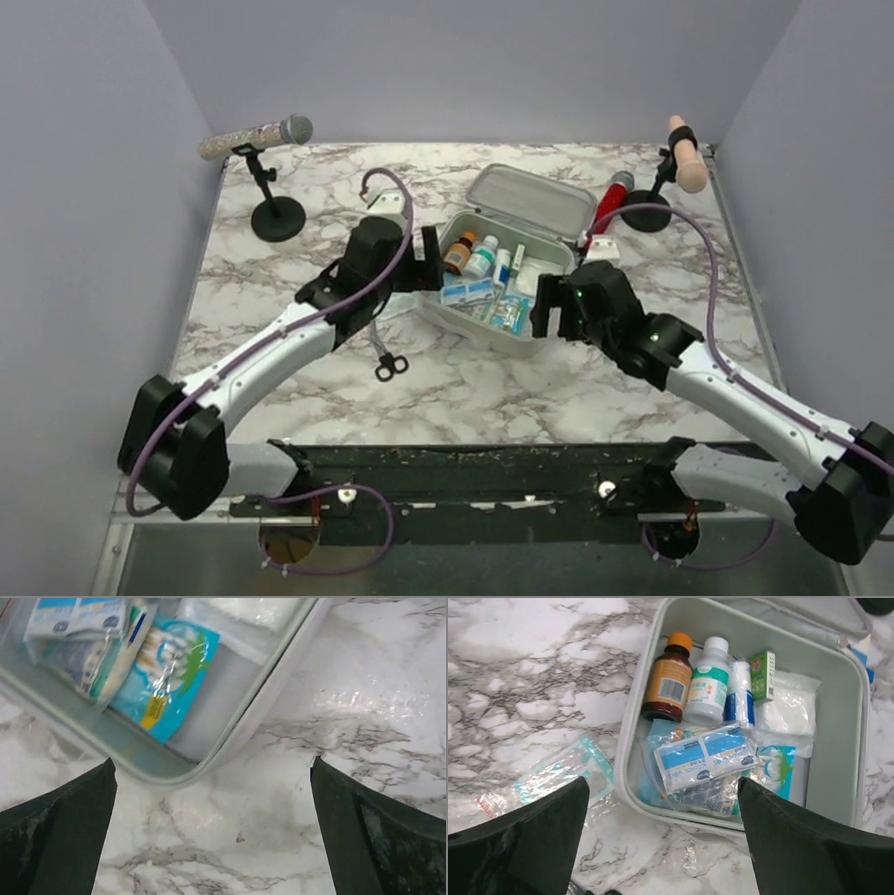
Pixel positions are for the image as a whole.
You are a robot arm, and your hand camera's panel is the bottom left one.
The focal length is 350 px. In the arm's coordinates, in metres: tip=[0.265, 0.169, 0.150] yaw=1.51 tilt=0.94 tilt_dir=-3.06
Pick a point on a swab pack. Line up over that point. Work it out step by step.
Swab pack: pixel (163, 676)
Going straight down, the gripper lands at: (250, 759)
Offset right in the image ≈ -0.061 m
Offset up in the image ≈ 0.064 m
Image right, in the arm's axes = (cos(yaw), sin(yaw)) = (cos(1.51), sin(1.51)) = (0.061, 0.998)
Image up, in the arm's axes = (-sin(yaw), cos(yaw)) = (-0.998, 0.061)
Move = offset right * image right + offset up * image up = -0.061 * (0.061, 0.998) + 0.064 * (-0.998, 0.061) = (-0.068, -0.057) m
New position = tip + move = (0.265, 0.169) + (-0.068, -0.057) = (0.197, 0.112) m
Length of the move = sqrt((-0.068)^2 + (-0.057)^2) = 0.089 m
Lined up before the move (within 0.02 m)? 0.089 >= 0.02, so no
